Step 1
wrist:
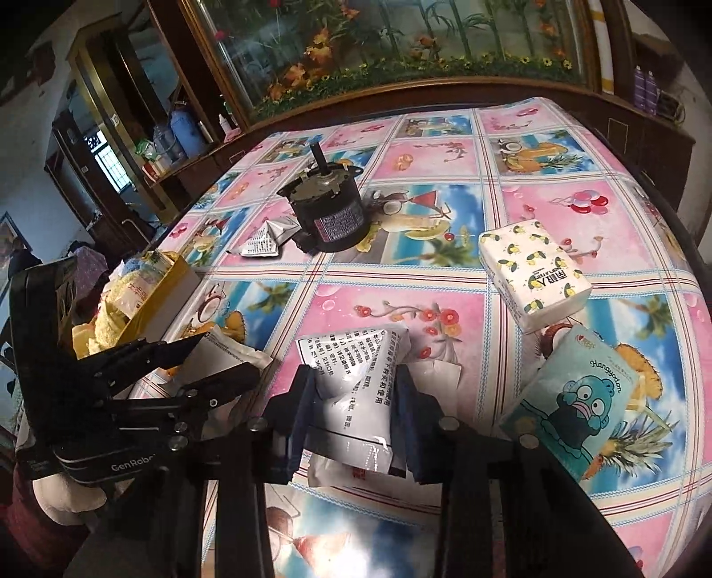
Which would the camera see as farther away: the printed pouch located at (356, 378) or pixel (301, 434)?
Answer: The printed pouch located at (356, 378).
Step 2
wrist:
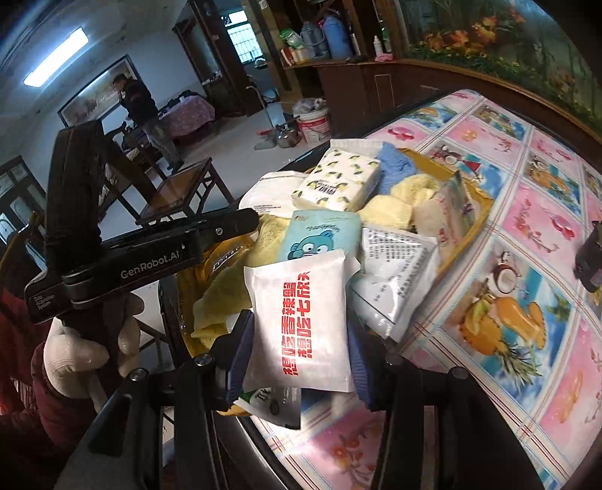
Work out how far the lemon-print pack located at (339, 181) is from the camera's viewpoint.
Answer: 7.3 in.
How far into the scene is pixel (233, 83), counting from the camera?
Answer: 104.7 in.
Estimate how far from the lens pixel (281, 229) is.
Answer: 7.8 in.
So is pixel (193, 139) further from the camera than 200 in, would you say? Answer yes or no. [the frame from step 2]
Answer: No.
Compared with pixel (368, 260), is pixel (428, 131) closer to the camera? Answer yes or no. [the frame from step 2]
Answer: No.
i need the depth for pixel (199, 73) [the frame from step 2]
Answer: 124.8 in.
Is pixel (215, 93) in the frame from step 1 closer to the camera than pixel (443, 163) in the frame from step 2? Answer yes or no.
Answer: No.
